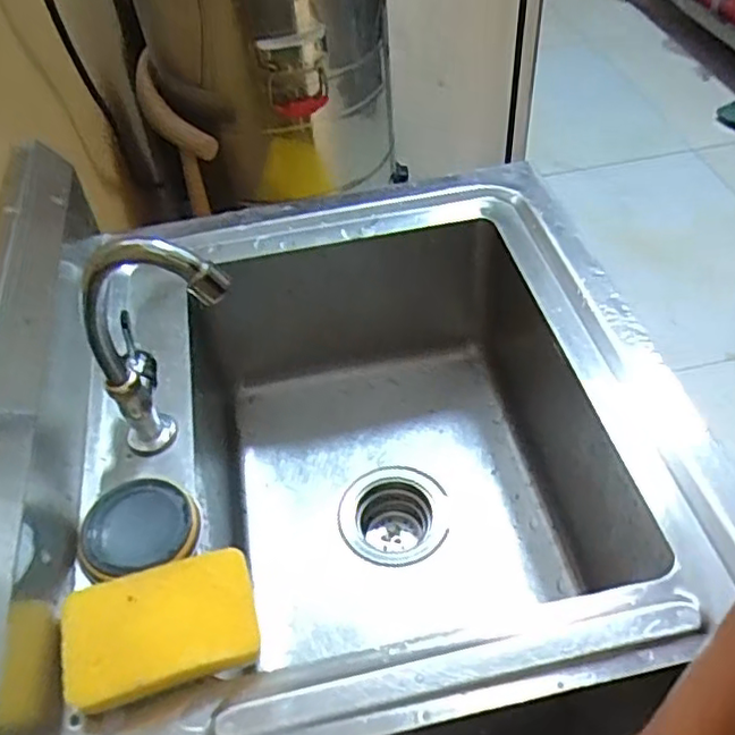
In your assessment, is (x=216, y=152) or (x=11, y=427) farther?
(x=216, y=152)

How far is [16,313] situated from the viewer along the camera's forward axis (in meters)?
0.50

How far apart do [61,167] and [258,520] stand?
1.244 feet

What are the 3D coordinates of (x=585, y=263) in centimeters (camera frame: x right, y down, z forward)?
(19.7, -9.3, 63.7)

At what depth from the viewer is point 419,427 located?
78.3 centimetres

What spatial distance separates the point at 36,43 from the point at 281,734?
73.1 centimetres

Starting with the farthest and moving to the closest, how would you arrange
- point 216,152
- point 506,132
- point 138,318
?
point 506,132 > point 216,152 > point 138,318

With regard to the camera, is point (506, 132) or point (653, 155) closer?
point (506, 132)

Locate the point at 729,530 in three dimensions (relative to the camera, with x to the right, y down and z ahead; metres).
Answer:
(0.243, 0.109, 0.474)

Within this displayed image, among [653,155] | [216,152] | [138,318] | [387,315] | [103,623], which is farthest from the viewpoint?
[653,155]

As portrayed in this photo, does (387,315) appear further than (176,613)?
Yes

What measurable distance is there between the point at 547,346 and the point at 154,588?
0.42m

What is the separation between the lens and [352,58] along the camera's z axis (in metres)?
1.09

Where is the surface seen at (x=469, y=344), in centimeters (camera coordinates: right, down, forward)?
(11.9, -2.7, 82.8)

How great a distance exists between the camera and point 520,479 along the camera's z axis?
72.6 centimetres

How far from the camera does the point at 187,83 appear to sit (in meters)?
1.05

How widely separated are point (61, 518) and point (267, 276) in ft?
1.13

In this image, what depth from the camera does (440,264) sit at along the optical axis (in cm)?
75.1

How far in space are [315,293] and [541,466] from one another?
0.976 feet

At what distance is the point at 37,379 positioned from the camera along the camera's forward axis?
0.50 metres

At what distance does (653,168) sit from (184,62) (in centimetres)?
151.3

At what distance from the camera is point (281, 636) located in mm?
634

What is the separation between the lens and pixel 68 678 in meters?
0.40
